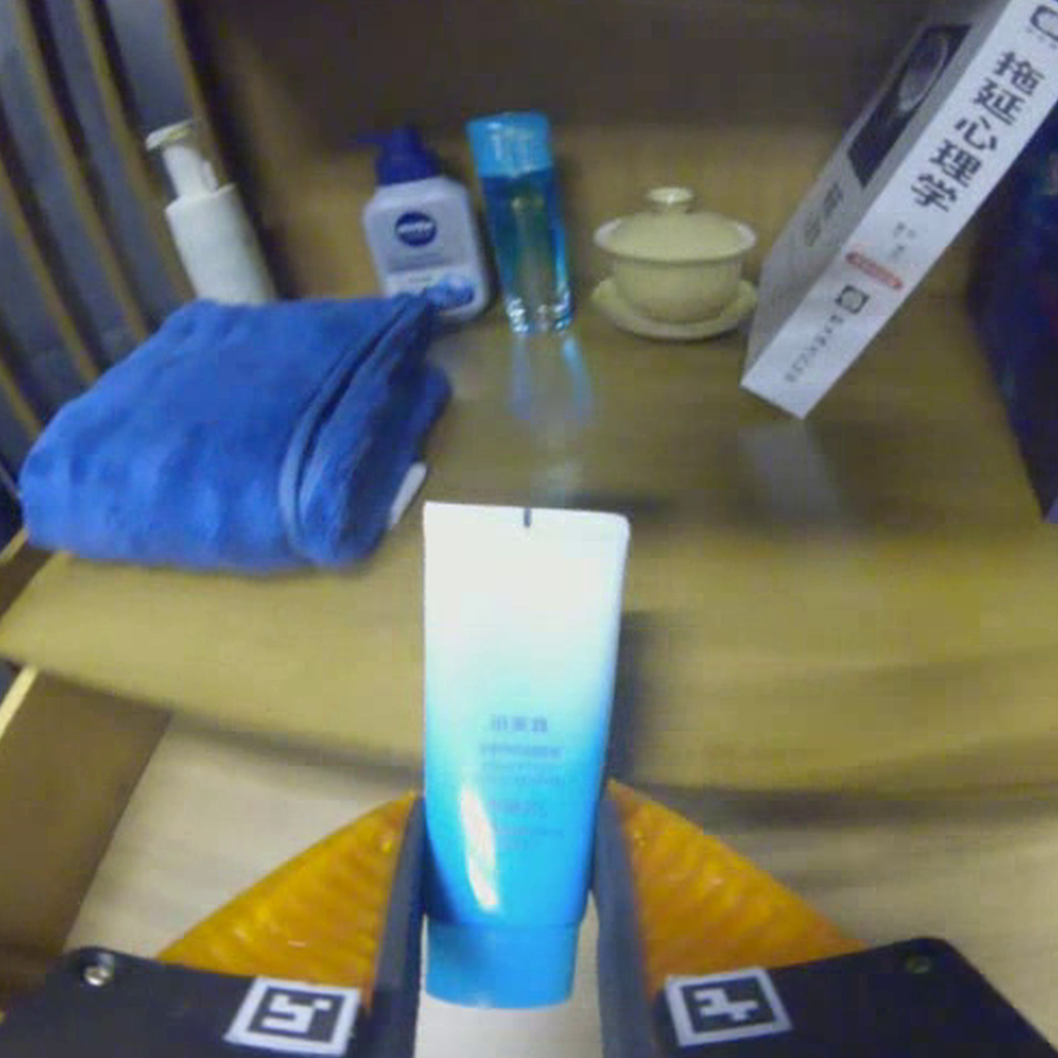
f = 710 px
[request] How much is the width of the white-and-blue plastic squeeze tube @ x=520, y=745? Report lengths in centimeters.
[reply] 3.3
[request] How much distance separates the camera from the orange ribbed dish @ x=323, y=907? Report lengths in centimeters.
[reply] 8.8
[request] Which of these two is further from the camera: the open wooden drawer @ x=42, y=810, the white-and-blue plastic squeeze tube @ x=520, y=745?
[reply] open wooden drawer
